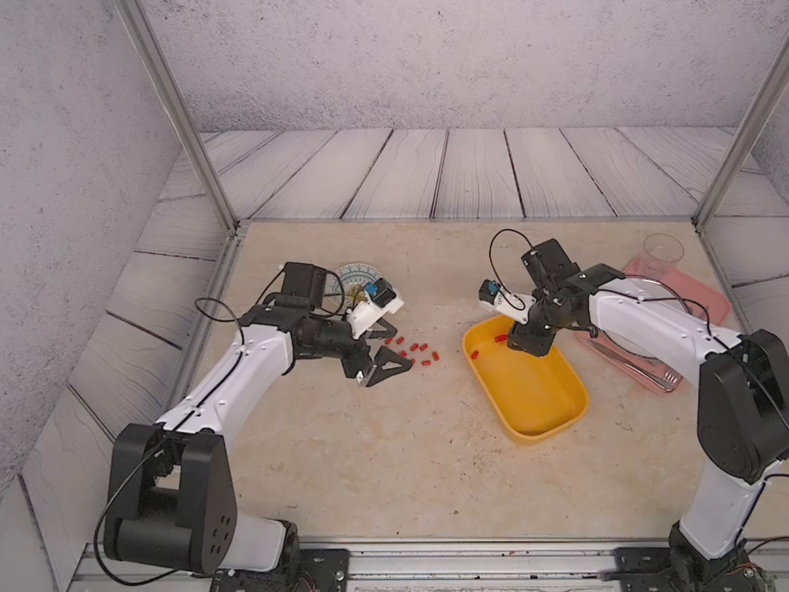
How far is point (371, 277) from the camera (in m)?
1.08
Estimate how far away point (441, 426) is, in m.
0.91
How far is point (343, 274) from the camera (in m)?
1.08
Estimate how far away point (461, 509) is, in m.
0.81
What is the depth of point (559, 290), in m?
0.68
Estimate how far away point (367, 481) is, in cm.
84.3
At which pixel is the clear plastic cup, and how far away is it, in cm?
(663, 253), 110.3 cm
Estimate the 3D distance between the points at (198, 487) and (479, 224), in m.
0.91
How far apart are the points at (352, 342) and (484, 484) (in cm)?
34.2
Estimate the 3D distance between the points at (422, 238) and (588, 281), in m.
0.59
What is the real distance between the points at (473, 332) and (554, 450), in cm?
25.2
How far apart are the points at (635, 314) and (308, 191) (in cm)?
85.6
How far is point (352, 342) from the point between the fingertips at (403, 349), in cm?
10.6
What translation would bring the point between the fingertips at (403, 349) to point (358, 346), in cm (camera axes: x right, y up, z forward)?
-6.0, 2.0, -8.7
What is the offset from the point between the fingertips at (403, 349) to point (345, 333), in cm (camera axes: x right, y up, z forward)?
-8.1, 3.7, -7.8
